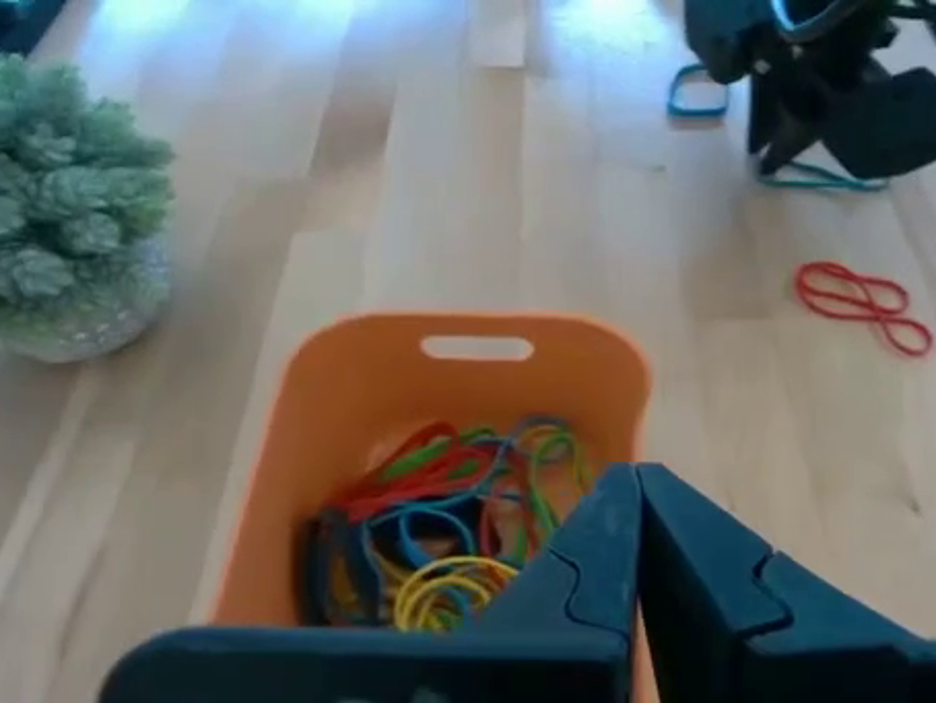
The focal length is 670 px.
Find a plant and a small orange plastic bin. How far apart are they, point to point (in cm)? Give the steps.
Plant: at (25, 174), depth ≈ 27.1 cm
Small orange plastic bin: at (365, 388), depth ≈ 29.1 cm
Difference across the image ≈ 16.1 cm
Depth difference = 29.1 - 27.1 = 2.0 cm
Total distance = √(difference across the image² + depth difference²) = √(16.1² + 2.0²) = 16.2 cm
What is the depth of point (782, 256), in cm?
39.6
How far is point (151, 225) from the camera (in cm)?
30.6
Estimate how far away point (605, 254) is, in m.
0.40
